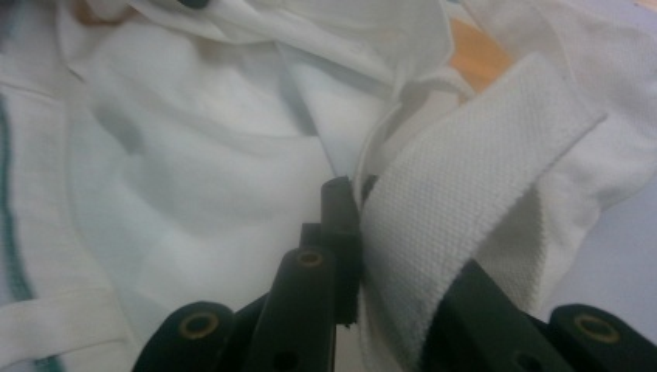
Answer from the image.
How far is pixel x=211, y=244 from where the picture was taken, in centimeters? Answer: roughly 17.1 cm
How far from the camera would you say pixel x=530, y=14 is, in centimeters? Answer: roughly 18.9 cm
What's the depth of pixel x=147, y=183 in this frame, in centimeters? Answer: roughly 18.4 cm
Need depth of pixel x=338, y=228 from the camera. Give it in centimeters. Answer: roughly 8.3 cm
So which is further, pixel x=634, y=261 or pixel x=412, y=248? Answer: pixel x=634, y=261
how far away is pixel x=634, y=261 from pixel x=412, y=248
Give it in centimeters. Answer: roughly 18.6 cm
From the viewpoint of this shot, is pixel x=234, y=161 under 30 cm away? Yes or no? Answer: yes
